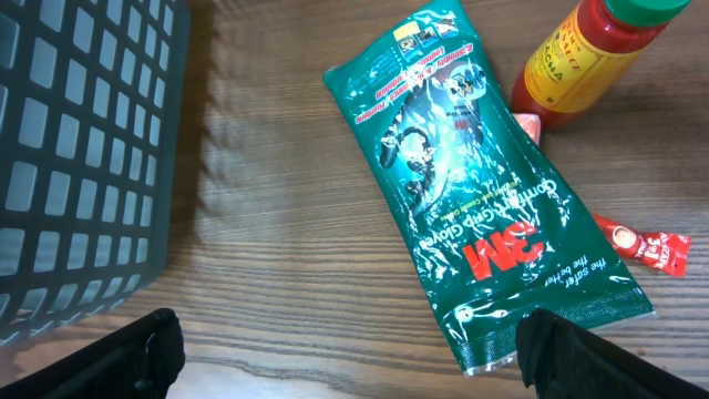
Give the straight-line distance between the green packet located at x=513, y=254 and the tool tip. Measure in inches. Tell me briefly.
Looks like 8.4 in.
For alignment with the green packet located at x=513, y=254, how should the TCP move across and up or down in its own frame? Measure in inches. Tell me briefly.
The gripper should go 4.7 in right and 3.3 in down.
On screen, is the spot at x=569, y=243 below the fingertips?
No.
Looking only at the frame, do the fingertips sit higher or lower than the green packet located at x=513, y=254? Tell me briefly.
In the frame, the fingertips appear lower than the green packet located at x=513, y=254.
